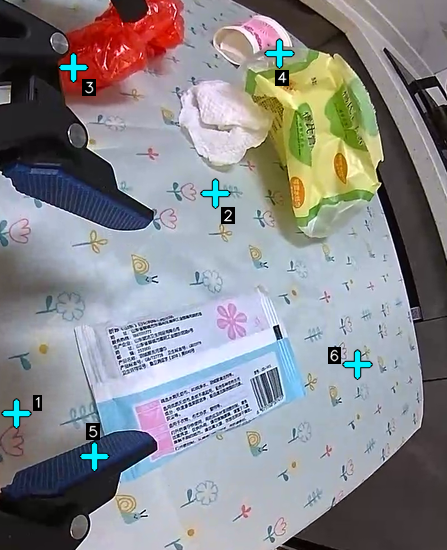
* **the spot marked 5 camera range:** 9 cm
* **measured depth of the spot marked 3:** 19 cm
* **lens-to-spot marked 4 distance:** 25 cm
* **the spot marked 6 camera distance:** 31 cm
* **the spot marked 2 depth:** 26 cm
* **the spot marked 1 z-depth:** 14 cm
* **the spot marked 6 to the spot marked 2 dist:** 21 cm
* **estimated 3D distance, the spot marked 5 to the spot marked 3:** 23 cm
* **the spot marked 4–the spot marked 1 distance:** 32 cm
